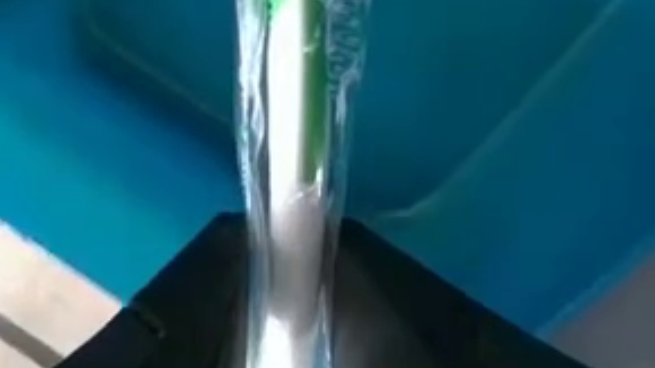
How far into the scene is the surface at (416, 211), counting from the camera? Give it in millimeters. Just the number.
198
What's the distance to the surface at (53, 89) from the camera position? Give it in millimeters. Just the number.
164
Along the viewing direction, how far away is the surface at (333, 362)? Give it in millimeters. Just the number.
103
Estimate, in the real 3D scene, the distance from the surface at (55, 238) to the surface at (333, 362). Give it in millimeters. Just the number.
71
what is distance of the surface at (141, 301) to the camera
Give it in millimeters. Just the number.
74
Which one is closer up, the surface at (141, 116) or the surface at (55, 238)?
surface at (55, 238)
